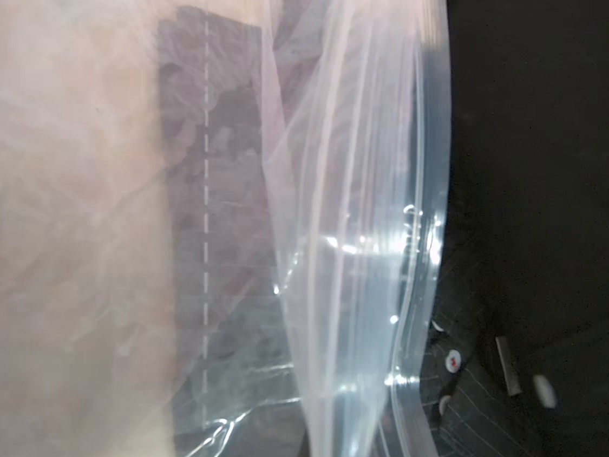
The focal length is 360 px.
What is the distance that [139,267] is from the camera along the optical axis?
14.5 centimetres

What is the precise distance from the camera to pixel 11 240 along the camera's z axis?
12.9 cm

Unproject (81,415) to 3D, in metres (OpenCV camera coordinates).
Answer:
(-0.076, 0.060, 0.128)

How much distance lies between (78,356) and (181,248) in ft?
0.163

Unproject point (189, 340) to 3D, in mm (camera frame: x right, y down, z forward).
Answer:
(-45, 42, 148)

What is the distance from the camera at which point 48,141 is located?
140mm

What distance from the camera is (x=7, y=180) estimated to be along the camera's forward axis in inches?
5.21

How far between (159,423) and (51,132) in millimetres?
109

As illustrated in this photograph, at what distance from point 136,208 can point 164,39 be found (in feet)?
0.248

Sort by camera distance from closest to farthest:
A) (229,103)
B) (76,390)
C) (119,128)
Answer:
(76,390) < (119,128) < (229,103)

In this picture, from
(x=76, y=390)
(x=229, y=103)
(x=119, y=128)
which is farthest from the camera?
(x=229, y=103)

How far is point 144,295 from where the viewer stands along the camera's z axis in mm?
144

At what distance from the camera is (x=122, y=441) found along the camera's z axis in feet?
0.431

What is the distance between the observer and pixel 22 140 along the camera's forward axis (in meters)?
0.137

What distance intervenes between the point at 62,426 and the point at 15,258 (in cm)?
5.5

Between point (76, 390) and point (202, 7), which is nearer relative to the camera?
point (76, 390)

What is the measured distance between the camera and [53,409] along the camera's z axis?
0.125 meters

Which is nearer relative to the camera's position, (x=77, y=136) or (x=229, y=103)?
(x=77, y=136)

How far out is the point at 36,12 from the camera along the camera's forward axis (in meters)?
0.147

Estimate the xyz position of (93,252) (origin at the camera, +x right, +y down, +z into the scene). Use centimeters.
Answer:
(-7.8, 0.8, 14.0)

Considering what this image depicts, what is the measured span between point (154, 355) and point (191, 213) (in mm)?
55

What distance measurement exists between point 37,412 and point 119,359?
0.027 metres
